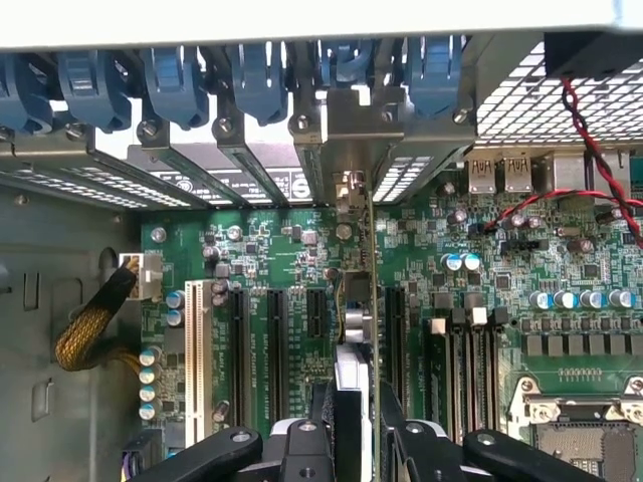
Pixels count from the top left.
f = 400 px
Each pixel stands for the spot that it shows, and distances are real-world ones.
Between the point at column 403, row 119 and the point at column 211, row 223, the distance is 141mm.
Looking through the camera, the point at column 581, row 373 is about 203mm away.
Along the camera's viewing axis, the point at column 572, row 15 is 61mm out.
